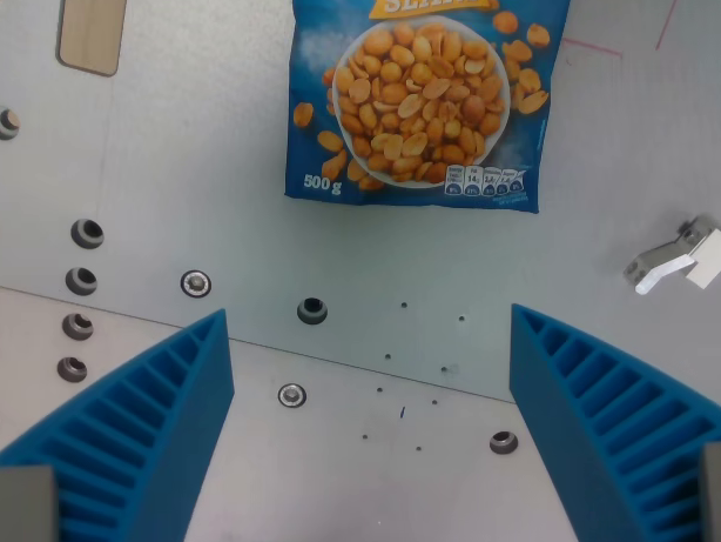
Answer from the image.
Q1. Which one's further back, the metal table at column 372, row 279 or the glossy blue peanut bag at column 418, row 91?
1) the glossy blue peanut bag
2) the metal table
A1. 2)

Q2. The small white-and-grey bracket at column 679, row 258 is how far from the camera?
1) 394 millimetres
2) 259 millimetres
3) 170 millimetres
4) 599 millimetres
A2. 1)

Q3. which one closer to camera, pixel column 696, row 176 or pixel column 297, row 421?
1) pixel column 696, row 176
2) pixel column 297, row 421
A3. 1)

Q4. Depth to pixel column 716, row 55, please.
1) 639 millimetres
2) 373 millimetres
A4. 2)

